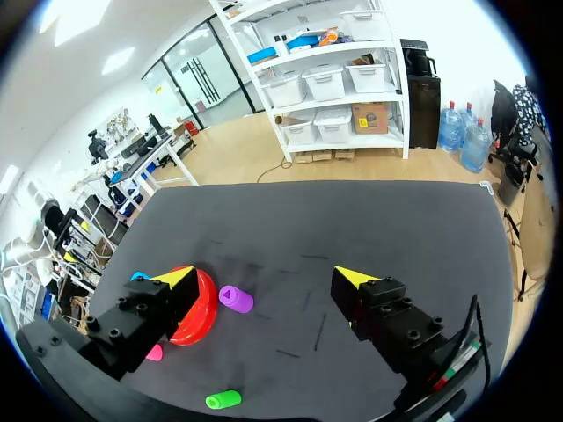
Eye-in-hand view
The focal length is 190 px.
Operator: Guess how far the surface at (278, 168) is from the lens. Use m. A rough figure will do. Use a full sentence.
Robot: The camera depth at the surface at (278, 168) is 1.8 meters.
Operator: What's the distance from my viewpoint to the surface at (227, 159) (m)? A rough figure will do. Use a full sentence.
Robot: From the lens, the surface at (227, 159) is about 2.4 meters away.
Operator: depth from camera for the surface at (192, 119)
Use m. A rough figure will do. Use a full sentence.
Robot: The surface at (192, 119) has a depth from the camera of 3.9 meters.
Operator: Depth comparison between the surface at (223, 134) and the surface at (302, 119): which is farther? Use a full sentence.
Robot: Ranking the surface at (223, 134) and the surface at (302, 119) by depth, the farther comes out as the surface at (223, 134).
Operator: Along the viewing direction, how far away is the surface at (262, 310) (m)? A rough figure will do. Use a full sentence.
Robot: The picture puts the surface at (262, 310) at a depth of 0.3 meters.
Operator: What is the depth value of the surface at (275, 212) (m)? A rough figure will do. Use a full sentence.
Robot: The estimated depth of the surface at (275, 212) from the camera is 0.4 meters.
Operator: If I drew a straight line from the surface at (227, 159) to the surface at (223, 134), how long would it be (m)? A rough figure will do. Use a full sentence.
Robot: The Euclidean distance from the surface at (227, 159) to the surface at (223, 134) measures 1.1 meters.
